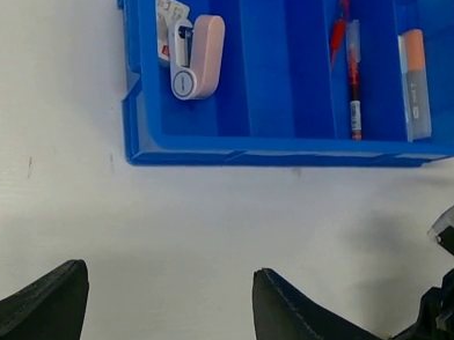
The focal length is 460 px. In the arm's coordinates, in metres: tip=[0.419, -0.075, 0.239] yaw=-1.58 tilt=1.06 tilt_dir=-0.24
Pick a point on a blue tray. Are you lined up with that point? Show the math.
Blue tray: at (276, 112)
Spot straight below the gripper: (69, 277)
Gap right in the picture ≈ 0.184 m
Gap up in the picture ≈ 0.159 m
Picture right, in the arm's axes = (cos(yaw), sin(yaw)) = (cos(-1.58), sin(-1.58)) = (-0.009, -1.000)
Picture up, in the arm's axes = (-sin(yaw), cos(yaw)) = (1.000, -0.009)
Move = gap right × picture right + gap up × picture up = 0.184 × (-0.009, -1.000) + 0.159 × (1.000, -0.009) = (0.157, -0.185) m
Goal = tip + move = (0.419, -0.075) + (0.157, -0.185) = (0.576, -0.260) m
Distance to move = √(0.157² + (-0.185)²) = 0.243 m
Lined up (within 0.02 m)? 0.243 ≥ 0.02, so no
